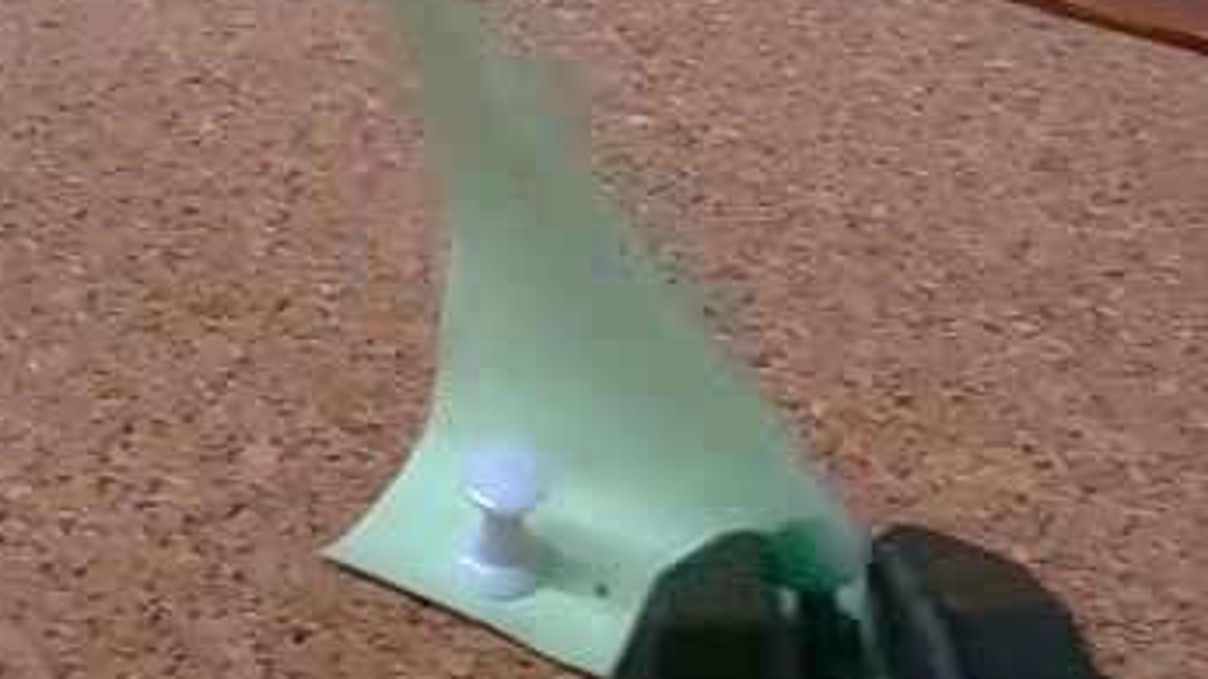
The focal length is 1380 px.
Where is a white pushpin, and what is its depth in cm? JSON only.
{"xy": [505, 477], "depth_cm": 10.6}
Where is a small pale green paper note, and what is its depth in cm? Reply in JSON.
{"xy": [551, 362], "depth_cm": 12.5}
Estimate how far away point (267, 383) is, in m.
0.126
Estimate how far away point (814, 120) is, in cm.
15.7
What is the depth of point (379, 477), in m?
0.119
